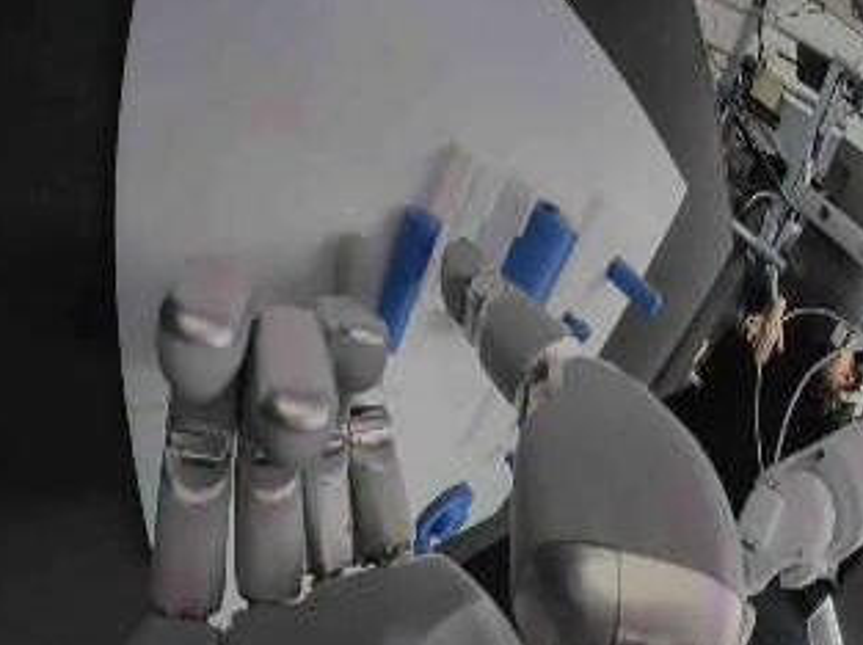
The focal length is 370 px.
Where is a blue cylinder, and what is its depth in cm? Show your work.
Location: (539, 252)
Edges: (515, 237), (565, 262)
Span in the image = sqrt((565 - 515)^2 + (262 - 237)^2) = 56 px
Actual span ≈ 2.4 cm
Depth = focal length * actual span / span in the image = 370 * 2.4 / 56 = 15.9 cm
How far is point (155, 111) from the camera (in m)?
0.078
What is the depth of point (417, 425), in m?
0.230
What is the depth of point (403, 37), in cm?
10.4
